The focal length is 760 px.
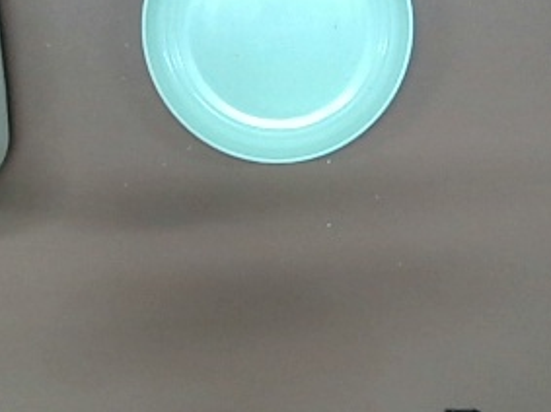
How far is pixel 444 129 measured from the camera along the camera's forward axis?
1.932 ft

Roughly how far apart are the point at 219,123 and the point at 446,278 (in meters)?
0.22

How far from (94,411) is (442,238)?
0.33 meters

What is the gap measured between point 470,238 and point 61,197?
0.33 meters

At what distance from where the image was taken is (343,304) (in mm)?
628

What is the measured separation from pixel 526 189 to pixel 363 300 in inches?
6.24

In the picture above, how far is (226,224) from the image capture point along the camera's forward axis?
61.2 centimetres

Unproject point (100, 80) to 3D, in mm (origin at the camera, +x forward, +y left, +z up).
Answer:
(582, 136, 98)

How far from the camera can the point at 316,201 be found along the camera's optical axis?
60.5cm

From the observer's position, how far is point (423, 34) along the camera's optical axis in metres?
0.57

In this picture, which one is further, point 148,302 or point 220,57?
point 148,302

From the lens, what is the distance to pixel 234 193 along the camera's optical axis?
23.81 inches

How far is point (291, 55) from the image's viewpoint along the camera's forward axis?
56.8cm

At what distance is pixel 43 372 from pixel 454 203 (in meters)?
0.37

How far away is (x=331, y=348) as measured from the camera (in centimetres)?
63.9

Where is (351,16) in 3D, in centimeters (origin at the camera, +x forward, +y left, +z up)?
(55.8, -5.7, 14.3)

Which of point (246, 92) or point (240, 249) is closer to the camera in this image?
point (246, 92)

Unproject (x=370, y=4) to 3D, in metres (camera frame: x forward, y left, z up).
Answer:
(0.551, -0.071, 0.150)

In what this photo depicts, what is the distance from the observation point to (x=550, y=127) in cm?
58.7

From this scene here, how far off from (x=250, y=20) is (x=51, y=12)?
15.4 cm

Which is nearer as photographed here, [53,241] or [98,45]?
[98,45]
